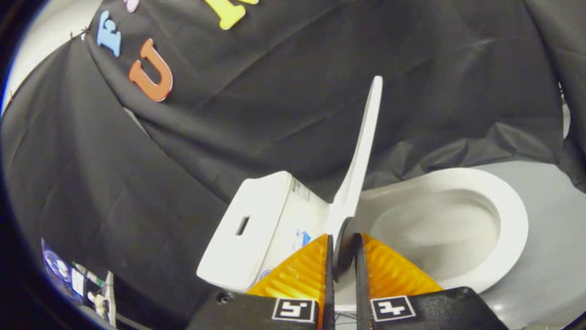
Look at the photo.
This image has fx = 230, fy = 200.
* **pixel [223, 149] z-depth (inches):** 52.3
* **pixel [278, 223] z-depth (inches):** 19.9
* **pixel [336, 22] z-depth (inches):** 26.2
